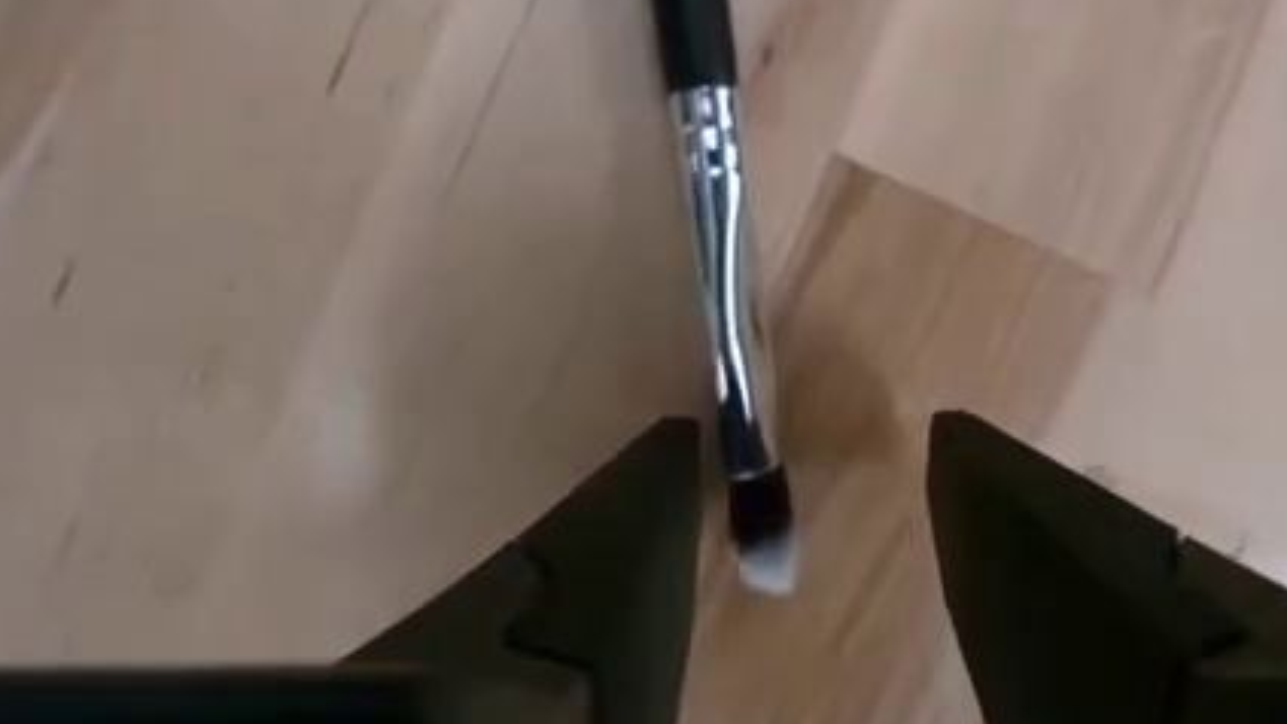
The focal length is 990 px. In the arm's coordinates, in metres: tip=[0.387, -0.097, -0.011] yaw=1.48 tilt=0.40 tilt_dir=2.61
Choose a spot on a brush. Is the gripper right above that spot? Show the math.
Brush: at (719, 250)
Going straight down, the gripper lands at: (830, 446)
Offset right in the picture ≈ -0.013 m
Offset up in the picture ≈ 0.022 m
Picture right, in the arm's axes = (cos(yaw), sin(yaw)) = (cos(1.48), sin(1.48)) = (0.091, 0.996)
Picture up, in the arm's axes = (-sin(yaw), cos(yaw)) = (-0.996, 0.091)
Move = offset right · picture right + offset up · picture up = -0.013 · (0.091, 0.996) + 0.022 · (-0.996, 0.091) = (-0.023, -0.011) m
New position = tip + move = (0.387, -0.097) + (-0.023, -0.011) = (0.364, -0.108) m
Length of the move = √((-0.023)² + (-0.011)²) = 0.025 m
Lined up (within 0.02 m)? 0.025 ≥ 0.02, so no
